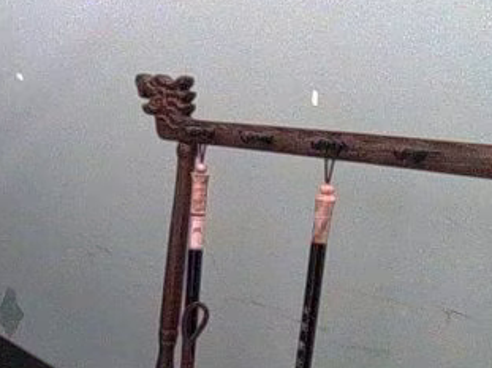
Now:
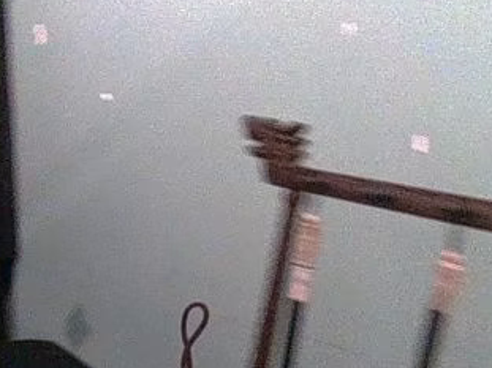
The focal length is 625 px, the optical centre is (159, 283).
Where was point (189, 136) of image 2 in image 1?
[101, 110]
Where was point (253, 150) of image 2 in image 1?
[146, 108]
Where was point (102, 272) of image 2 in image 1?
[29, 255]
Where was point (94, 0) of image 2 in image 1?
out of view
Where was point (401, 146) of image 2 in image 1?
[296, 101]
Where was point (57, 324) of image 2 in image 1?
out of view
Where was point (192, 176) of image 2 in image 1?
[107, 149]
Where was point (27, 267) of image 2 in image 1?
out of view
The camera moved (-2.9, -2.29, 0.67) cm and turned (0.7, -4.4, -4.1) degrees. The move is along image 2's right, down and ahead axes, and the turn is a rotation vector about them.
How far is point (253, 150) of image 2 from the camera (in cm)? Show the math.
Match in image 1: (146, 108)
Lens distortion: small
Corrected for the turn = (146, 108) rotated by (-0.7, 4.4, 4.1) degrees = (206, 117)
Shift in x = 206 - 253 = -47 px
Pixels from centre = 206 - 159 = 47 px
Depth = (focal length * move right - pixels from centre * move ahead) / shift = (625 * (-2.9) - 47 * 0.67) / (-47) = (-1812.5 - 31.49) / (-47) = -1843.99 / (-47) = 39.2 cm
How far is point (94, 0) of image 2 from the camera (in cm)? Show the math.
Match in image 1: out of view, so can't triangulate
Estimated depth ~ 76.2 cm
